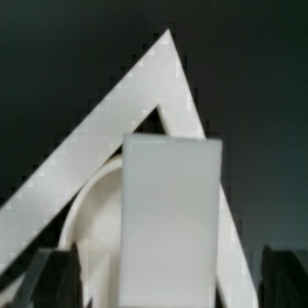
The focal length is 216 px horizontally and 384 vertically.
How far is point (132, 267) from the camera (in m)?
0.08
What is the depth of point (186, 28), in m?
0.17
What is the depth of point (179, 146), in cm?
7.6
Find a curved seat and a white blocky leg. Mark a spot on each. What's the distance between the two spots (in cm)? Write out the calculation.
Curved seat: pixel (94, 227), depth ≈ 16.5 cm
White blocky leg: pixel (171, 220), depth ≈ 7.8 cm
Gap across the image ≈ 5.6 cm
Depth gap = 16.5 - 7.8 = 8.7 cm
Straight-line distance = √(gap across the image² + depth gap²) = √(5.6² + 8.7²) = 10.3 cm
